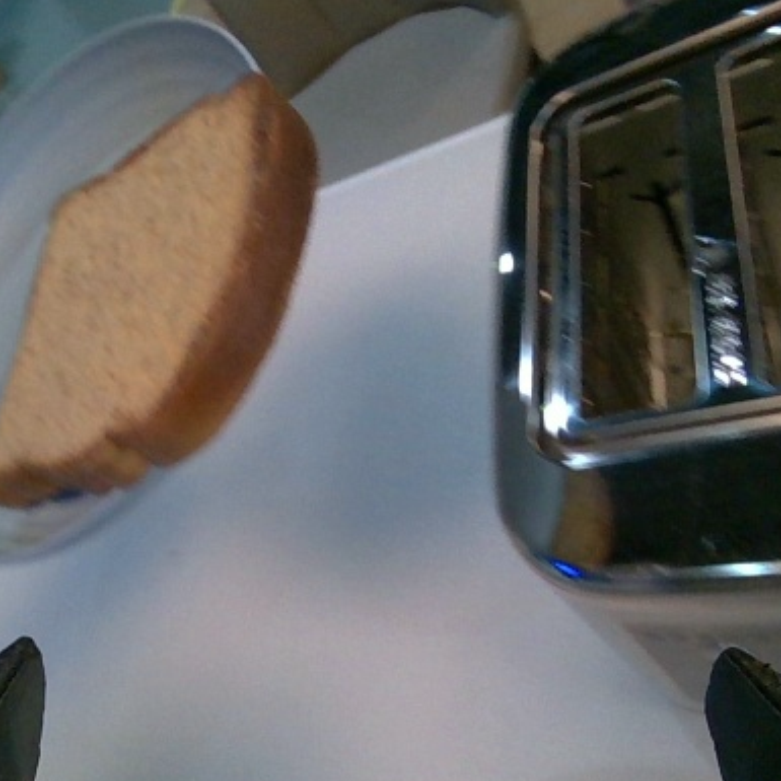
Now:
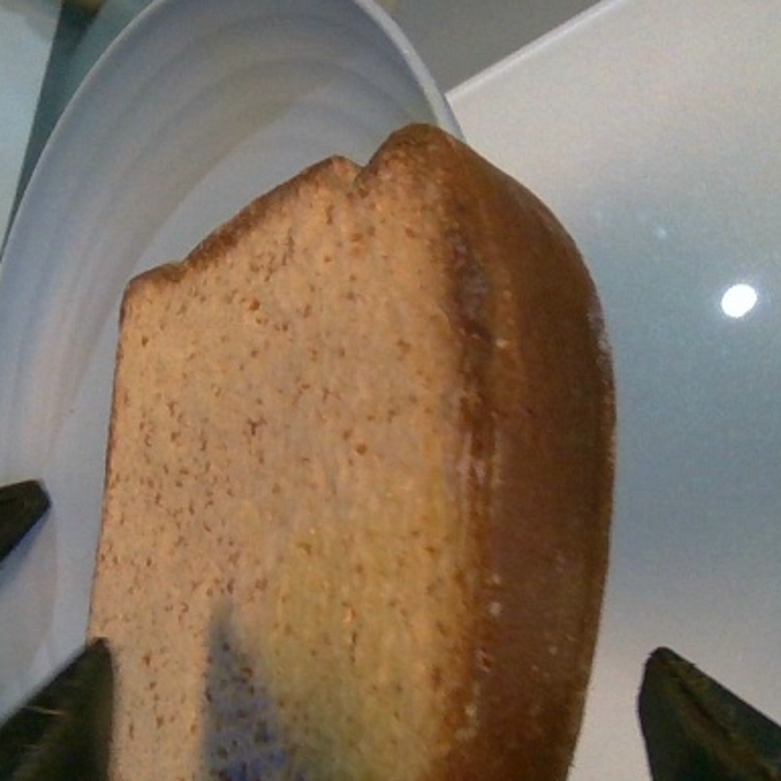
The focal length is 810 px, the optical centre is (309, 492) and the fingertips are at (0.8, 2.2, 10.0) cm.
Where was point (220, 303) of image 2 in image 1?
[134, 179]
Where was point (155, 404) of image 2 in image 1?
[75, 250]
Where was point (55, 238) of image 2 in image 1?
out of view
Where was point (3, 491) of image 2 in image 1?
out of view
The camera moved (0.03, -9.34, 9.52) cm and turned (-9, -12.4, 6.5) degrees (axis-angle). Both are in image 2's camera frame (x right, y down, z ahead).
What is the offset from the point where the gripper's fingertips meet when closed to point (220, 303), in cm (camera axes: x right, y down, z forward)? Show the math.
Match in image 1: (134, 179)
Lens distortion: small
Corrected for the turn = (134, 179) rotated by (9, 12.4, -6.5) degrees = (263, 47)
Parallax in y = 47 - 303 = -256 px
Pixels from centre = 47 - 492 = -445 px
Depth = (focal length * move down - pixels from centre * move ahead) / parallax = (810 * (-9.34) - (-445) * 9.52) / (-256) = (-7565.4 - (-4236.4)) / (-256) = -3329 / (-256) = 13.0 cm
Right of the camera = (x - centre x) * depth / focal length = (220 - 309) * 13.0 / 810 = -1.4 cm
Down from the camera = (y - centre y) * depth / focal length = (303 - 492) * 13.0 / 810 = -3.0 cm
From the fingertips = (right, down, depth) - fingertips = (-1.4, -3.0, 13.0) - (0.8, 2.2, 10.0) = (-2.2, -5.2, 3.0) cm
Is that point where the fingertips would close? no
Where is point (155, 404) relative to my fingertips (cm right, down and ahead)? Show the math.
Match in image 1: (75, 250)
Lens distortion: small
Corrected for the turn = (75, 250) rotated by (9, 12.4, -6.5) degrees = (215, 136)
Parallax in y = 136 - 404 = -268 px
Pixels from centre = 136 - 492 = -356 px
Depth = (focal length * move down - pixels from centre * move ahead) / parallax = (810 * (-9.34) - (-356) * 9.52) / (-268) = (-7565.4 - (-3389.12)) / (-268) = -4176.28 / (-268) = 15.6 cm
Right of the camera = (x - centre x) * depth / focal length = (155 - 309) * 15.6 / 810 = -3.0 cm
Down from the camera = (y - centre y) * depth / focal length = (404 - 492) * 15.6 / 810 = -1.7 cm
From the fingertips = (right, down, depth) - fingertips = (-3.0, -1.7, 15.6) - (0.8, 2.2, 10.0) = (-3.8, -3.9, 5.6) cm
Is that point where the fingertips would close? no
